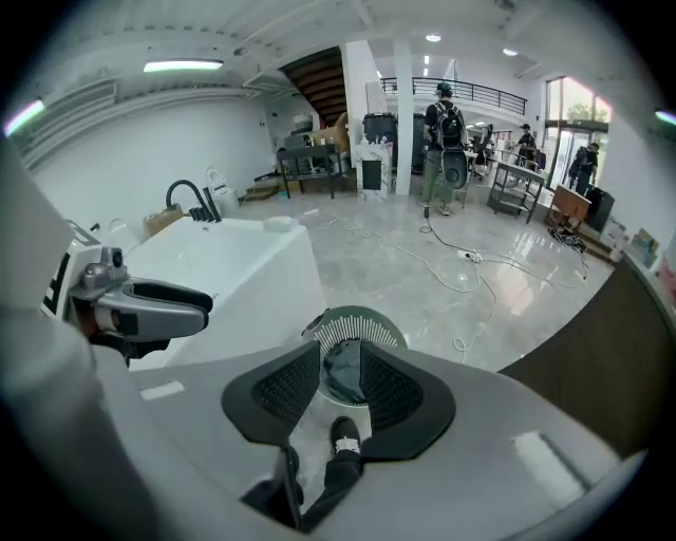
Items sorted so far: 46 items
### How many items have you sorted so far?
46 items

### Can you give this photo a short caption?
Wrist view of a bright, busy workspace

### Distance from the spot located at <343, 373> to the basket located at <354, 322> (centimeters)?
20.9 centimetres

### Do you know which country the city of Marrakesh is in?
Marrakesh is in Morocco.

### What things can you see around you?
I can see a white tub, a slatted basket, cables on a shiny floor, carts, a staircase, a railing and several people.

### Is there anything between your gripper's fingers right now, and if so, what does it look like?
Something dark and crumpled shows between my fingers, but I can't tell whether I'm gripping it or it's in the basket below.

